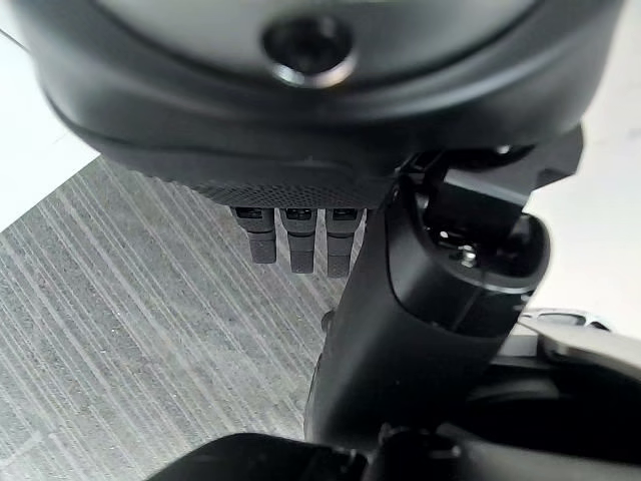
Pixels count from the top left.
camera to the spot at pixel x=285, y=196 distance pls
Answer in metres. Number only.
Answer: 0.087
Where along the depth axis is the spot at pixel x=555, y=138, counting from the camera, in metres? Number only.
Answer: 0.060
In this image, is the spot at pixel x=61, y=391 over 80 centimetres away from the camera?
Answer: No.
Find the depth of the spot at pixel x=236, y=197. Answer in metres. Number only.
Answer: 0.090
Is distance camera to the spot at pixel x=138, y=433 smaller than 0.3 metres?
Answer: No.
